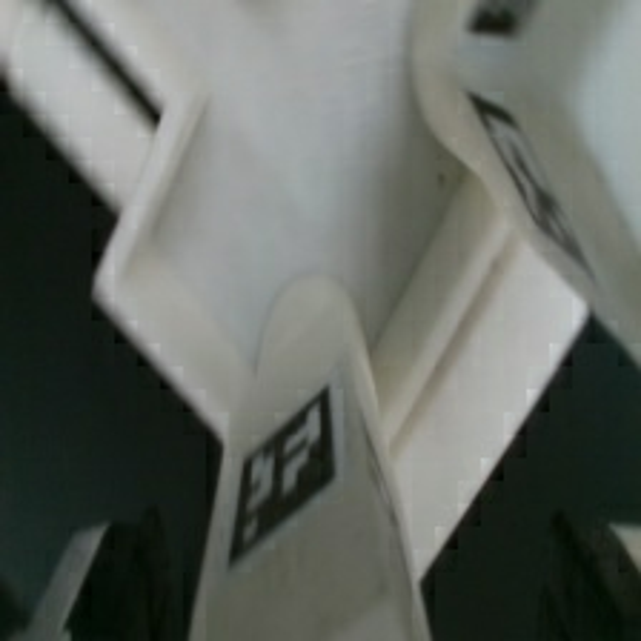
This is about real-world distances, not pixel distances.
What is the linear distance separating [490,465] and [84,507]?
4.96 inches

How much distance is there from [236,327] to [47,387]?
0.06 metres

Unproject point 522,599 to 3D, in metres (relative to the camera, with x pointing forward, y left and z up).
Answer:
(0.163, -0.071, -0.057)

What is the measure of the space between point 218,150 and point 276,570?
78mm

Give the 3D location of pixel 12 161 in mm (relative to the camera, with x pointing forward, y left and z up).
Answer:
(126, 87, 24)

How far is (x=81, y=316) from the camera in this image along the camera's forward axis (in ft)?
0.45

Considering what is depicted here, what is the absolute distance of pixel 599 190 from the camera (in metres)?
0.05

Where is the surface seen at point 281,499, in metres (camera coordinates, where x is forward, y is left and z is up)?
(0.076, 0.007, -0.018)

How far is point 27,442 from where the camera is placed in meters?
0.14

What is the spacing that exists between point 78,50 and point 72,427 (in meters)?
0.07

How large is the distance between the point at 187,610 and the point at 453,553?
93 millimetres

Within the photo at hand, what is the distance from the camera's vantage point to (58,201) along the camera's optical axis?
12.9cm

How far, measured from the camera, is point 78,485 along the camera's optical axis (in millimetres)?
147

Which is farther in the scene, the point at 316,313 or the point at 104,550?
the point at 316,313

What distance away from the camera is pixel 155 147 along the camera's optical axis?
9.9cm

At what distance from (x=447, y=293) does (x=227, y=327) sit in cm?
6.4

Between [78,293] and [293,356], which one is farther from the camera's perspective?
[78,293]

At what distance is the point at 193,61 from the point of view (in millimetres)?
120

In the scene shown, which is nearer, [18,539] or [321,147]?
[321,147]

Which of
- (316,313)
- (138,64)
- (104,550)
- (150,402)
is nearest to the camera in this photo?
(104,550)

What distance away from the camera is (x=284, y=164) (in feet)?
0.42

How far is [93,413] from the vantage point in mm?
142

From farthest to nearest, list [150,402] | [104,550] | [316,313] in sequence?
[150,402], [316,313], [104,550]
